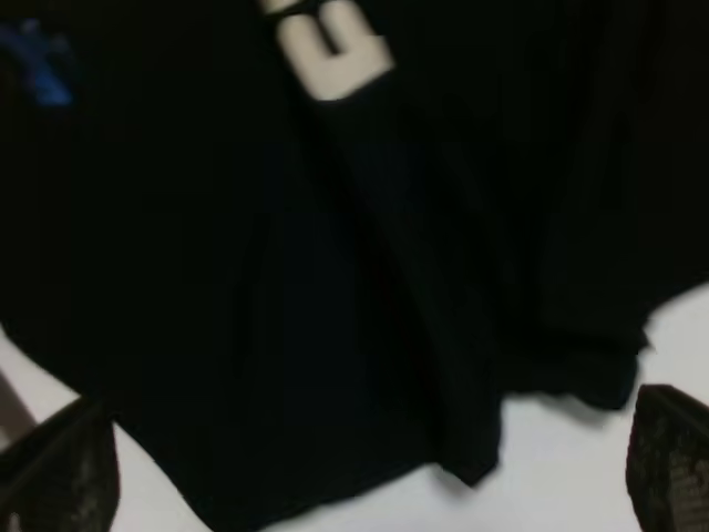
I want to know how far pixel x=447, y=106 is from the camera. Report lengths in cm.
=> 30.7cm
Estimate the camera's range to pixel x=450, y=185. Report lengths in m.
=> 0.310m
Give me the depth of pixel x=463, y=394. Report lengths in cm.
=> 30.7cm
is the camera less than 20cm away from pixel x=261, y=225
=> no
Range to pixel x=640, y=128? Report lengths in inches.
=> 12.4in
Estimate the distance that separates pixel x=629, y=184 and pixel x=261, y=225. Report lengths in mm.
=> 170mm
